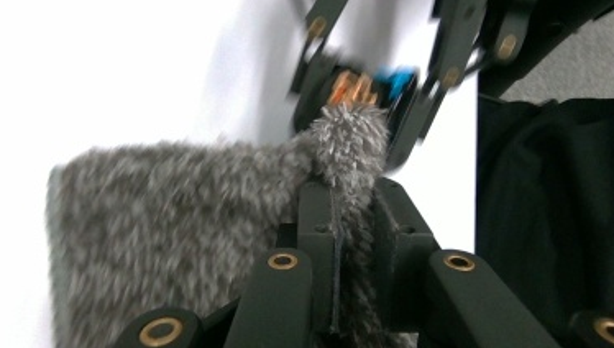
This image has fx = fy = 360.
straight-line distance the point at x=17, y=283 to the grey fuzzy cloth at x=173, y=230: 99 mm
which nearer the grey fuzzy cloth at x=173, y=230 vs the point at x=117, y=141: the grey fuzzy cloth at x=173, y=230
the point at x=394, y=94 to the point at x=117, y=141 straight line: 130 mm
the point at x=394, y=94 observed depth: 137 mm
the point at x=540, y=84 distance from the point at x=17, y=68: 1253 mm
